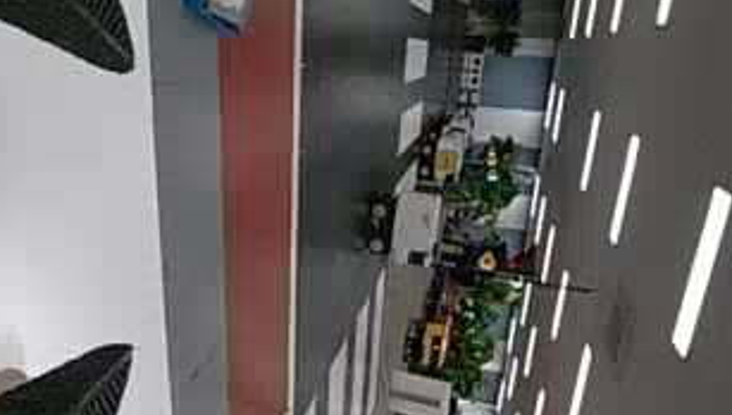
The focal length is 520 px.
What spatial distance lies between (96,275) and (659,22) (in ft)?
21.254

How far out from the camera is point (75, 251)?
38.6cm

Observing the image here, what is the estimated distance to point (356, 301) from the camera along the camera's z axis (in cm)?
546.0

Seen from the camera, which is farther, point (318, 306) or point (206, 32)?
point (318, 306)

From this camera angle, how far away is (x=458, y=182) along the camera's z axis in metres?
9.337

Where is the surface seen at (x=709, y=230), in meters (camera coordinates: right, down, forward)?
(2.405, 0.160, 3.717)

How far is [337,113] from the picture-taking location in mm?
3865

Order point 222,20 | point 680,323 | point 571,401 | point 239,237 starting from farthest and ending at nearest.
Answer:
1. point 571,401
2. point 680,323
3. point 239,237
4. point 222,20

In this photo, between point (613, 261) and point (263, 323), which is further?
point (613, 261)

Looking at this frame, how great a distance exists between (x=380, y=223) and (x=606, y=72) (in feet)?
15.586

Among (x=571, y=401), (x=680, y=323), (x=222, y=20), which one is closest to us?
(x=222, y=20)

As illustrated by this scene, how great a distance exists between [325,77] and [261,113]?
105.6cm

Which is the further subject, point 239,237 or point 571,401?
point 571,401

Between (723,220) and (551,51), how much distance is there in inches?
466.55

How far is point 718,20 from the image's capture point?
13.495ft

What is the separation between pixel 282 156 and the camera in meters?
2.909

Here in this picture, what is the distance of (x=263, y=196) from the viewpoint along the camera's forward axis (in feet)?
8.962

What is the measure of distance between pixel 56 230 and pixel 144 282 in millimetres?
125

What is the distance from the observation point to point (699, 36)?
14.538 feet

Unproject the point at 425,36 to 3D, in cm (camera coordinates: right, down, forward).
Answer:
(88.9, -258.1, 785.9)

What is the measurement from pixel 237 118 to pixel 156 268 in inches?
75.41

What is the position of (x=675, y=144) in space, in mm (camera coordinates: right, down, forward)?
(2730, -559, 4667)

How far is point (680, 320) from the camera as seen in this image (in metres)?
3.980
